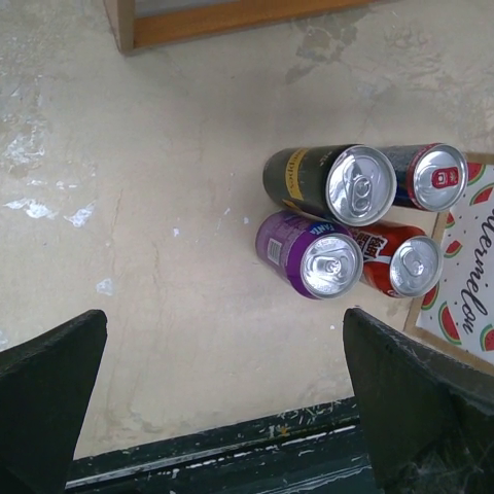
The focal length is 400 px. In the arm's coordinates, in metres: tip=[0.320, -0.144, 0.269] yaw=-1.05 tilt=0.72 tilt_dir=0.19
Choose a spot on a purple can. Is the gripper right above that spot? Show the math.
Purple can: at (313, 252)
Where the gripper would land: (163, 236)
Error right in the image ≈ 0.105 m
Error up in the image ≈ -0.002 m
Image right, in the arm's axes = (cos(yaw), sin(yaw)) = (cos(-1.05), sin(-1.05)) = (0.498, -0.867)
Image up, in the arm's axes = (-sin(yaw), cos(yaw)) = (0.867, 0.498)
Move = error right × image right + error up × image up = 0.105 × (0.498, -0.867) + (-0.002) × (0.867, 0.498) = (0.051, -0.092) m
New position = tip + move = (0.320, -0.144) + (0.051, -0.092) = (0.371, -0.236) m
Distance to move = √(0.051² + (-0.092)²) = 0.105 m
Lined up (within 0.02 m)? 0.105 ≥ 0.02, so no
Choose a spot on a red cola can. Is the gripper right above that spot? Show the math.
Red cola can: at (401, 257)
Where the gripper would land: (163, 236)
Error right in the image ≈ 0.185 m
Error up in the image ≈ -0.009 m
Image right, in the arm's axes = (cos(yaw), sin(yaw)) = (cos(-1.05), sin(-1.05)) = (0.498, -0.867)
Image up, in the arm's axes = (-sin(yaw), cos(yaw)) = (0.867, 0.498)
Move = error right × image right + error up × image up = 0.185 × (0.498, -0.867) + (-0.009) × (0.867, 0.498) = (0.084, -0.165) m
New position = tip + move = (0.320, -0.144) + (0.084, -0.165) = (0.404, -0.309) m
Distance to move = √(0.084² + (-0.165)²) = 0.185 m
Lined up (within 0.02 m)? 0.185 ≥ 0.02, so no
